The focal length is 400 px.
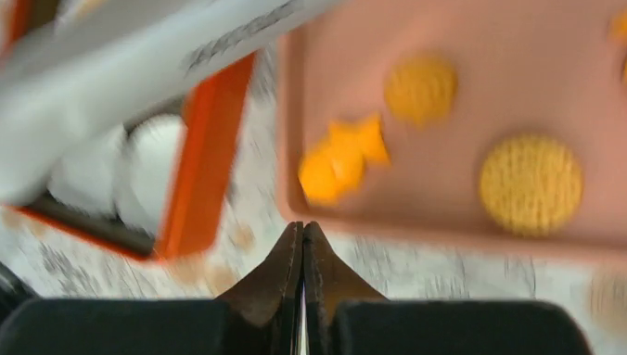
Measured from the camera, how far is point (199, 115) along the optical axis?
250mm

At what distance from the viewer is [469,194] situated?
0.228 metres

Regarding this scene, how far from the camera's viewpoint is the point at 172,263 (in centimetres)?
32.1

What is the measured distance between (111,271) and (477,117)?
0.314 metres

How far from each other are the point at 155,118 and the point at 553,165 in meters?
0.277

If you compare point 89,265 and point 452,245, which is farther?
point 89,265

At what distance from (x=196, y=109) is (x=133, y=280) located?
0.175 meters

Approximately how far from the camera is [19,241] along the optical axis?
38.9 centimetres

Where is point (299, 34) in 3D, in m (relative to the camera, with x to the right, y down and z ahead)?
(-0.010, -0.094, 0.265)

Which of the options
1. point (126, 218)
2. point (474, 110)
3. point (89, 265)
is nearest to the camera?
point (474, 110)

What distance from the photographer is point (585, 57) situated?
0.692 feet

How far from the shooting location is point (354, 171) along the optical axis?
241mm

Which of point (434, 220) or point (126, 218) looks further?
point (126, 218)

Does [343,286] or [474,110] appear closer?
[343,286]

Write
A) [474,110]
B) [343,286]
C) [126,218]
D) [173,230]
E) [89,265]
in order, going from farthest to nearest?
[89,265], [126,218], [173,230], [474,110], [343,286]

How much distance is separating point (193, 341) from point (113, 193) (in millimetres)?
342

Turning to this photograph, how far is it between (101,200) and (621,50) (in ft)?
1.220

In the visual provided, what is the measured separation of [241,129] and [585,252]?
0.226 meters

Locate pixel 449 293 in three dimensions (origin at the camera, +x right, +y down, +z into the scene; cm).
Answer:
(8.3, 7.1, 24.6)

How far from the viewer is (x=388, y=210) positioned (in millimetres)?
245

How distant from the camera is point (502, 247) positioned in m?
0.203

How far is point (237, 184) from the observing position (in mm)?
302

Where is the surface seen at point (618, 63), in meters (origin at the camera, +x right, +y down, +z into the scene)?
(0.155, -0.058, 0.205)
